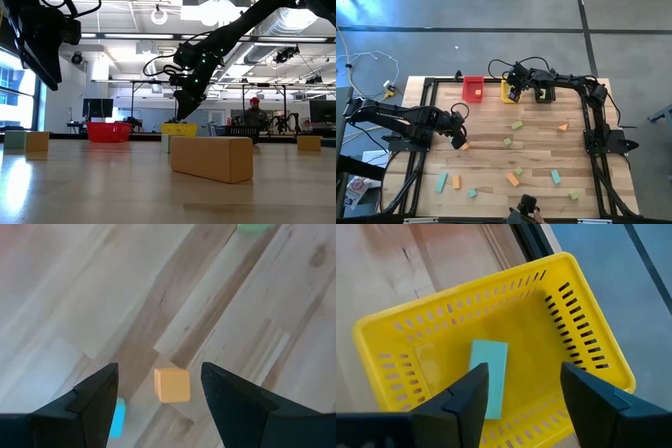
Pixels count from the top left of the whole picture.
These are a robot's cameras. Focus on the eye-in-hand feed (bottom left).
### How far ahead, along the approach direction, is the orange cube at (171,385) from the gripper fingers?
6.9 cm

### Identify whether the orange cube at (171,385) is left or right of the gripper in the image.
right

